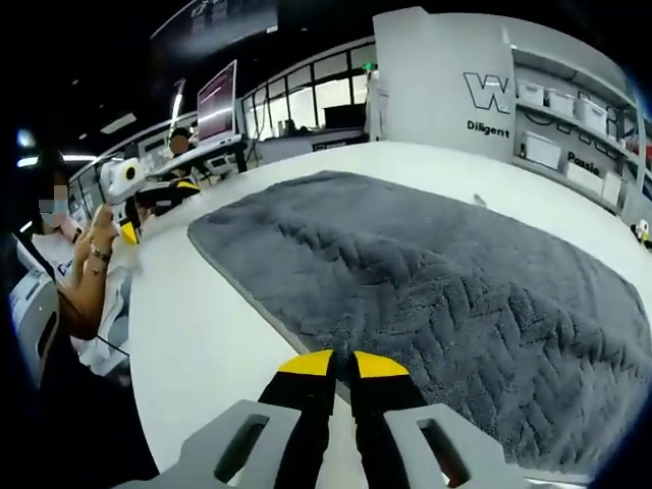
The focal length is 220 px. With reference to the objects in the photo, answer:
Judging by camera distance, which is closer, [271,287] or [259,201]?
[271,287]

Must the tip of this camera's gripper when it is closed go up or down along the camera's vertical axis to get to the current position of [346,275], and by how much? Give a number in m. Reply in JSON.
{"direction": "up", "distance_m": 0.038}

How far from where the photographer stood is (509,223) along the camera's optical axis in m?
0.228

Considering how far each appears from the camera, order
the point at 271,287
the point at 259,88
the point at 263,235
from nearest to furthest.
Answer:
the point at 271,287
the point at 263,235
the point at 259,88

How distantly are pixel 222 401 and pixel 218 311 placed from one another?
0.270 feet

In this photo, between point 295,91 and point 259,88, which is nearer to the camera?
point 295,91

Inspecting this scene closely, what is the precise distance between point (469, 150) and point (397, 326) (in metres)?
2.721

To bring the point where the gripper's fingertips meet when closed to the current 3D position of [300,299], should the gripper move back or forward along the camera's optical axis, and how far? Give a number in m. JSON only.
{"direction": "forward", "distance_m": 0.033}

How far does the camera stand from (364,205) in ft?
0.959

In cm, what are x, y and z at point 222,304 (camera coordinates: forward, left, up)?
(16.6, 10.1, -4.3)

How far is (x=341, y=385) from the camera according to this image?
104 millimetres

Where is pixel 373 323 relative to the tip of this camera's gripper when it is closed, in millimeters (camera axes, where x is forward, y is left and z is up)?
(9, -12, 10)

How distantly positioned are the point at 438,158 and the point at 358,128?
6.988ft

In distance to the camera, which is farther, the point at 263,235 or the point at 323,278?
the point at 263,235

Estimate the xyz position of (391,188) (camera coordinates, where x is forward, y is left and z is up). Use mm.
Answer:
(347, -90, 111)

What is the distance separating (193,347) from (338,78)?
450.7cm

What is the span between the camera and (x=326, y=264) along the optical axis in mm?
194

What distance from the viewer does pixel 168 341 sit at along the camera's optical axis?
130mm

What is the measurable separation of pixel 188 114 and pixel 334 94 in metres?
5.047

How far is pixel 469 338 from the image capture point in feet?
0.373

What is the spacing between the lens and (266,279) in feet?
0.599

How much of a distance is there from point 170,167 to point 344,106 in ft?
12.446

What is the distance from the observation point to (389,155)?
66.7 centimetres

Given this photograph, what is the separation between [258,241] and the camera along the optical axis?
0.239m

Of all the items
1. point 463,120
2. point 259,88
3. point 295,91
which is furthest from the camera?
point 259,88

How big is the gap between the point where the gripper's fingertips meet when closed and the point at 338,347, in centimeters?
1.2

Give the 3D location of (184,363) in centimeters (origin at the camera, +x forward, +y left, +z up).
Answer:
(11.6, 11.4, -8.1)
